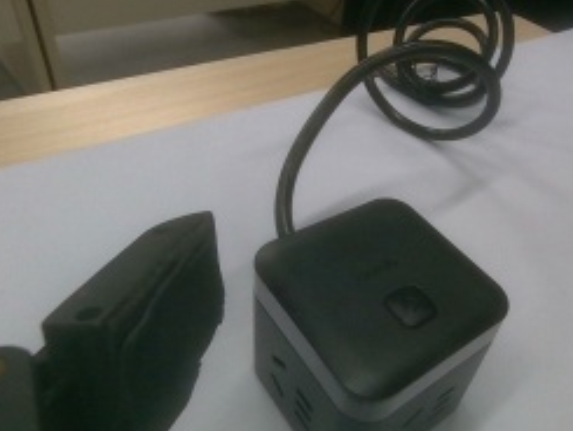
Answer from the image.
Tell me the distance between the point at column 64, row 62 and the cube seen at column 377, row 331.
[1] 652 centimetres
[2] 171 centimetres
[3] 334 centimetres
2
The cube seen at column 377, row 331 or the point at column 228, row 233, which one's closer?
[1] the cube seen at column 377, row 331
[2] the point at column 228, row 233
1
what depth is the point at column 134, row 169 at
[1] 46 centimetres
[2] 27 centimetres
2
Measure how far the point at column 539, row 375 and the point at column 258, row 331 are from each other.
[1] 47 centimetres
[2] 96 centimetres
[3] 11 centimetres
[4] 23 centimetres
3
Taking depth into account, what's the distance between the point at column 228, row 233 and the point at column 321, row 382?
[1] 7 centimetres
[2] 12 centimetres
2
Depth of the point at column 321, row 382 from the viewer?
[1] 13 centimetres
[2] 60 centimetres
[3] 28 centimetres
[4] 6 centimetres
1
Verify: the point at column 539, row 375 has smaller depth from the camera than the point at column 64, row 62.
[1] Yes
[2] No
1
